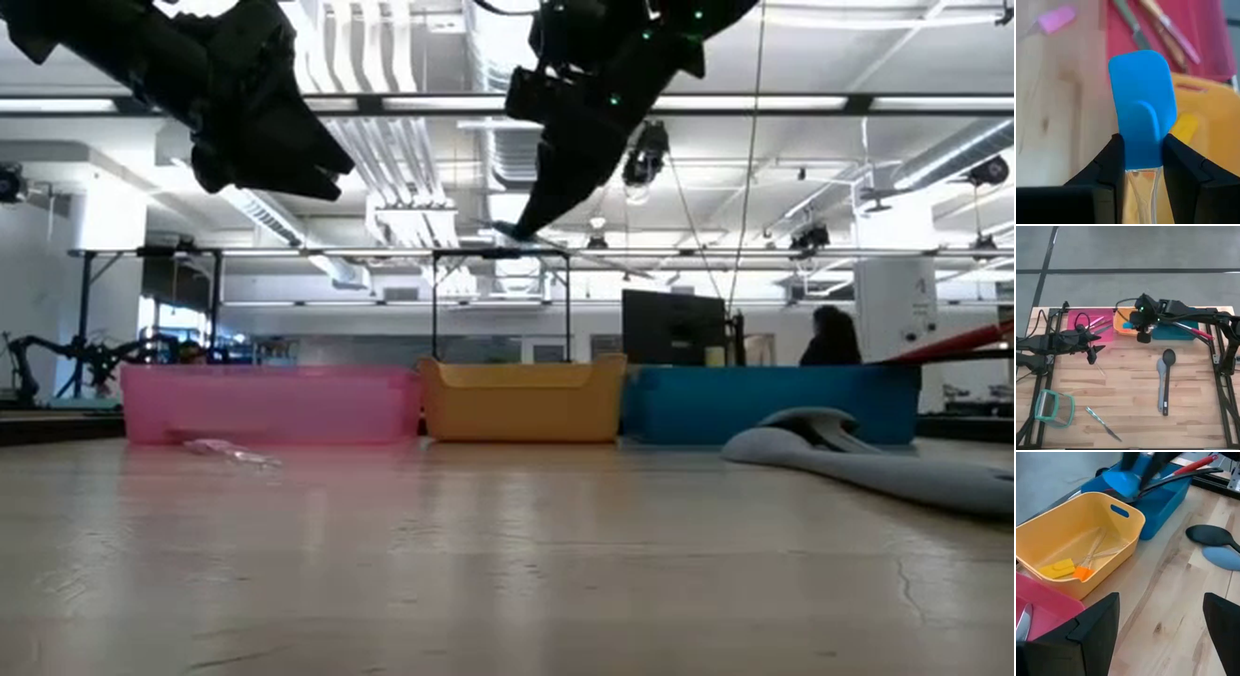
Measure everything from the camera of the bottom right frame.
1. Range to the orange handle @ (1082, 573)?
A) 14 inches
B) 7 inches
A) 14 inches
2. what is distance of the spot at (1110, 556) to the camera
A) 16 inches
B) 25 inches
A) 16 inches
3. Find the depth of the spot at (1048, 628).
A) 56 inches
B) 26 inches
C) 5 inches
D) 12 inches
D) 12 inches
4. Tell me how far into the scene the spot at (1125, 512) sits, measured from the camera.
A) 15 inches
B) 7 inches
A) 15 inches
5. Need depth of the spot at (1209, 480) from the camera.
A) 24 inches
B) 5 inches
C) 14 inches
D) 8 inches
A) 24 inches
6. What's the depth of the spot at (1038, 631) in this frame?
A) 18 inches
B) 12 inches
B) 12 inches
